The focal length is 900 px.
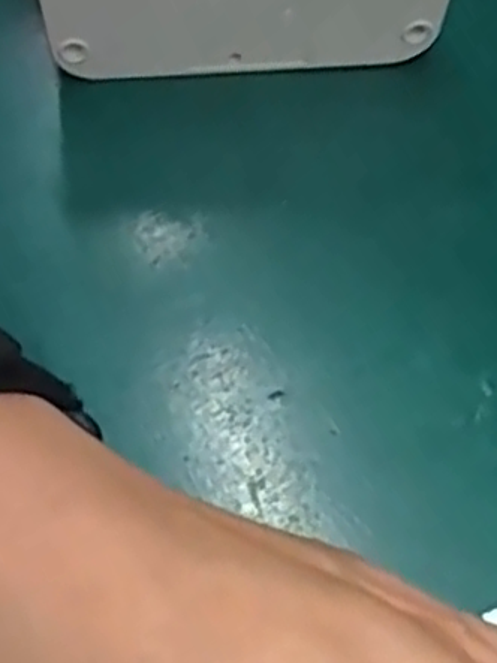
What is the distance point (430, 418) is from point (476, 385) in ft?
0.056

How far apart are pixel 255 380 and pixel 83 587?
124 mm

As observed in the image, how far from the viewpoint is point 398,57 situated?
0.298m

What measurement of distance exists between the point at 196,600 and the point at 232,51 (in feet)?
0.649

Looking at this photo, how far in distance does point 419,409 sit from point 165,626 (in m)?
0.134

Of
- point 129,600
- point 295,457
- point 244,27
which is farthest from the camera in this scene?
point 244,27

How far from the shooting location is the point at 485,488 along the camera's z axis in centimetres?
25.2

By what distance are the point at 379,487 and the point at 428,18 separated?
14.6 cm

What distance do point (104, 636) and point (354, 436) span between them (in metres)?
0.129

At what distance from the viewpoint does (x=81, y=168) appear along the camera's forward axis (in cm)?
30.8

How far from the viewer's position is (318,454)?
253 millimetres

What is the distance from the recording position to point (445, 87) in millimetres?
304

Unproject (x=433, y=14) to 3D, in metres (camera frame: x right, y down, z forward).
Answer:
(0.058, -0.100, 0.279)

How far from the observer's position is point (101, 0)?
10.57 inches

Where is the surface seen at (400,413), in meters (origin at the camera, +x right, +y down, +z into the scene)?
(0.042, 0.023, 0.258)

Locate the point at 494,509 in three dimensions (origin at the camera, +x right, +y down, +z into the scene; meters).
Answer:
(0.065, 0.047, 0.251)

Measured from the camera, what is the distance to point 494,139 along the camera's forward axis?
0.297 m

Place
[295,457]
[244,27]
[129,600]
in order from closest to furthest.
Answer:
1. [129,600]
2. [295,457]
3. [244,27]

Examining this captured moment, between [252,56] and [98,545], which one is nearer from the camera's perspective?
[98,545]

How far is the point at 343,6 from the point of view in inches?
10.83

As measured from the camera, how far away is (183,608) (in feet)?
0.474

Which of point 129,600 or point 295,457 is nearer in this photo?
point 129,600

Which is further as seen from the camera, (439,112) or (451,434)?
(439,112)
